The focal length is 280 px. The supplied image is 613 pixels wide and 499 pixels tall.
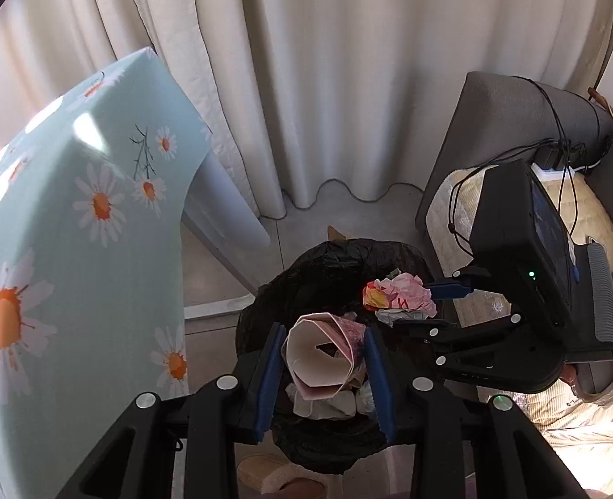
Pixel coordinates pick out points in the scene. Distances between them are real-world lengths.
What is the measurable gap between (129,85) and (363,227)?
824 millimetres

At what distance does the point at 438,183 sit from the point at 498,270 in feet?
1.977

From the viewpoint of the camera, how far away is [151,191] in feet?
0.702

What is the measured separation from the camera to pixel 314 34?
1.621 feet

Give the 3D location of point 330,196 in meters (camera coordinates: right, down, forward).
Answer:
(0.088, -0.195, 0.995)

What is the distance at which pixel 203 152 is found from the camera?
1.050 feet

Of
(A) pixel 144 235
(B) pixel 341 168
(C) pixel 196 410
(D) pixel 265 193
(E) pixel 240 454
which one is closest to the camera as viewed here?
(C) pixel 196 410

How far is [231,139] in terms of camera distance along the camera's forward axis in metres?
0.662

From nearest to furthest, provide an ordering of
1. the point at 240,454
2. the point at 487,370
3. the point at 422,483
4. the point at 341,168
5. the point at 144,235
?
the point at 422,483 < the point at 487,370 < the point at 144,235 < the point at 240,454 < the point at 341,168

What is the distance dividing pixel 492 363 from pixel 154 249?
0.256 meters

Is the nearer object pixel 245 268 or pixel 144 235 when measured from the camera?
pixel 144 235

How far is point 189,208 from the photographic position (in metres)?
0.404

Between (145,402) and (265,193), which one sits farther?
(265,193)

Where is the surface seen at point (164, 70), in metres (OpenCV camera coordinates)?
(-0.162, -0.201, 0.229)

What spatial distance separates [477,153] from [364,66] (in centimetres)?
34.1

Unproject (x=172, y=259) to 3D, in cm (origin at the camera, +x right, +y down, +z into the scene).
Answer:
(-12.4, 0.8, 23.2)

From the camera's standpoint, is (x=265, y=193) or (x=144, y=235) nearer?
(x=144, y=235)

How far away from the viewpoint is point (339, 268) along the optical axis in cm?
32.3

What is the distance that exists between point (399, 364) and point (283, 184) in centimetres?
89.0

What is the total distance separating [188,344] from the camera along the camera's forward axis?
2.484 feet

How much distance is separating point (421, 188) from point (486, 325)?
92.8 centimetres

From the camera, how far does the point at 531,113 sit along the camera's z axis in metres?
0.366

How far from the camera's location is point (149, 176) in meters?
0.213
